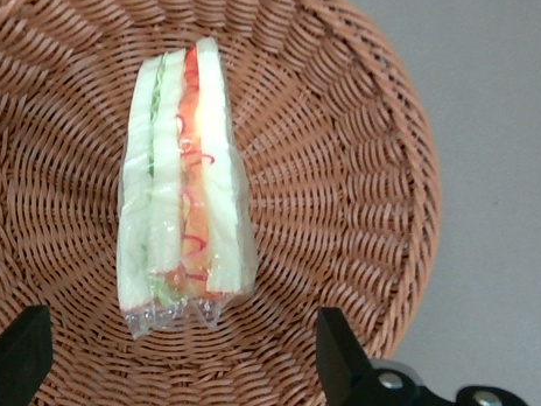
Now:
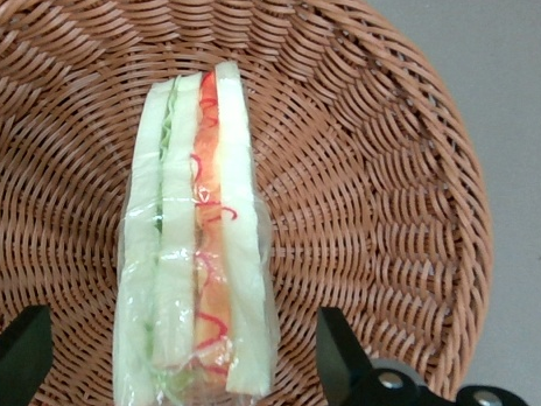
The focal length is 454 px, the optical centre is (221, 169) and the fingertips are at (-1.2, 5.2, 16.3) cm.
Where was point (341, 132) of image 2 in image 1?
[310, 96]
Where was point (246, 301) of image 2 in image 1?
[222, 224]
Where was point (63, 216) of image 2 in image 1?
[72, 180]
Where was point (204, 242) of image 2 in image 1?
[187, 180]
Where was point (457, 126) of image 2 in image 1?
[405, 83]
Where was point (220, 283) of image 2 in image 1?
[200, 210]
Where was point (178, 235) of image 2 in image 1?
[167, 176]
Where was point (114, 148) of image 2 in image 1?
[114, 119]
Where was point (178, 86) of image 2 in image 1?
[166, 61]
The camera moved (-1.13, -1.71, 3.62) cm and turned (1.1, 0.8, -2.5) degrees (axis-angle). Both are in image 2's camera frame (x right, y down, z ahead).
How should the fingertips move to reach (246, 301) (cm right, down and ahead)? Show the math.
Match in image 1: (222, 224)
Lens distortion: small
Without the rotation = (222, 224) rotated by (-1.1, -0.8, 2.5) degrees = (213, 233)
Shift in y = 233 - 301 = -68 px
Pixels from centre = 233 - 169 = 64 px
Depth = (focal length * move down - pixels from centre * move ahead) / shift = (454 * (-1.71) - 64 * 3.62) / (-68) = (-776.34 - 231.68) / (-68) = -1008.02 / (-68) = 14.8 cm
Right of the camera = (x - centre x) * depth / focal length = (246 - 221) * 14.8 / 454 = 0.8 cm
Down from the camera = (y - centre y) * depth / focal length = (301 - 169) * 14.8 / 454 = 4.3 cm
From the fingertips = (right, down, depth) - fingertips = (0.8, 4.3, 14.8) - (-1.2, 5.2, 16.3) = (2.0, -0.9, -1.5) cm
If I closed now, would that point be between the fingertips? maybe
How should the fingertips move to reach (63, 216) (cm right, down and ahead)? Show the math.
Match in image 1: (72, 180)
Lens distortion: small
Without the rotation = (72, 180) rotated by (-1.1, -0.8, 2.5) degrees = (64, 182)
Shift in y = 182 - 216 = -34 px
Pixels from centre = 182 - 169 = 13 px
Depth = (focal length * move down - pixels from centre * move ahead) / shift = (454 * (-1.71) - 13 * 3.62) / (-34) = (-776.34 - 47.06) / (-34) = -823.4 / (-34) = 24.2 cm
Right of the camera = (x - centre x) * depth / focal length = (63 - 221) * 24.2 / 454 = -8.4 cm
Down from the camera = (y - centre y) * depth / focal length = (216 - 169) * 24.2 / 454 = 2.5 cm
From the fingertips = (right, down, depth) - fingertips = (-8.4, 2.5, 24.2) - (-1.2, 5.2, 16.3) = (-7.2, -2.7, 7.9) cm
If I closed now, would that point be between the fingertips? no
